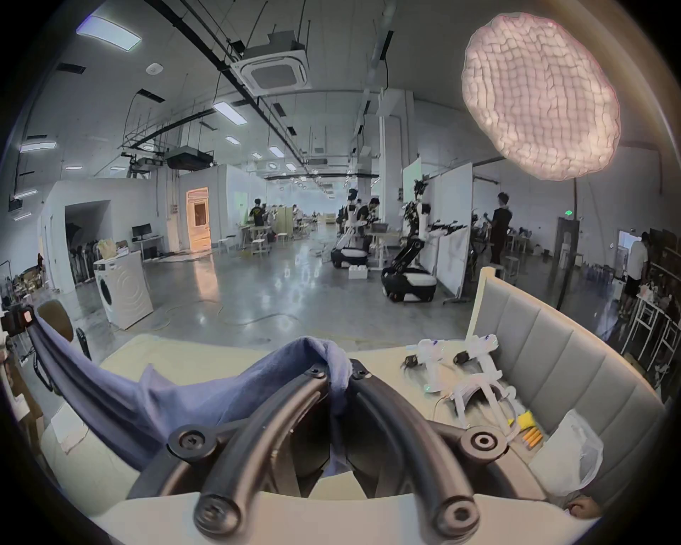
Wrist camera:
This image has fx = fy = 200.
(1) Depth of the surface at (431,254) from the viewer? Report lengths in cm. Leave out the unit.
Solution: 327.3
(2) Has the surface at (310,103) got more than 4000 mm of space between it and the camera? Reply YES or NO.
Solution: YES.
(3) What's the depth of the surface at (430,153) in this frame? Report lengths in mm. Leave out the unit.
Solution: 5479
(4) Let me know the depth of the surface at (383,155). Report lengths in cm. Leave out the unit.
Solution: 511.7
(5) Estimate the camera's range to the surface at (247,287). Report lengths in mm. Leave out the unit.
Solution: 2962
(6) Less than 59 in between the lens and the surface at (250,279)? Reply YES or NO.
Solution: NO.
